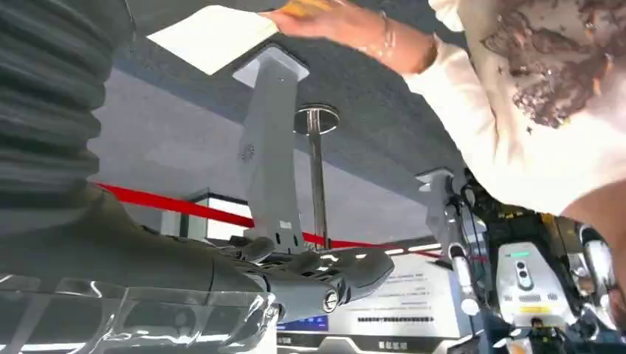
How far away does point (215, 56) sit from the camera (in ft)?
1.839

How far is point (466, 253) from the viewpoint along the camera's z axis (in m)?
1.885

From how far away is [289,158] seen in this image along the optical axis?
5.259ft
